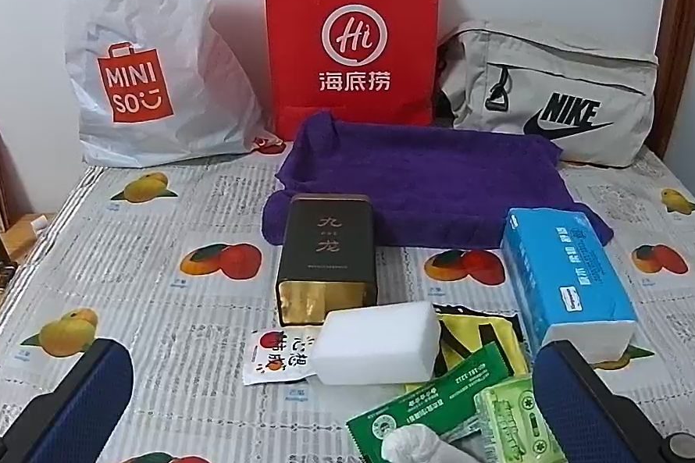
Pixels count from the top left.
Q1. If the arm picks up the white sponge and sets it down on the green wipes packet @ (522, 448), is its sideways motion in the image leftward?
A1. no

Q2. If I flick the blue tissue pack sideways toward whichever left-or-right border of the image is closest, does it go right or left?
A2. right

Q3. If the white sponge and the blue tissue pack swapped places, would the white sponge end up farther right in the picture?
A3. yes

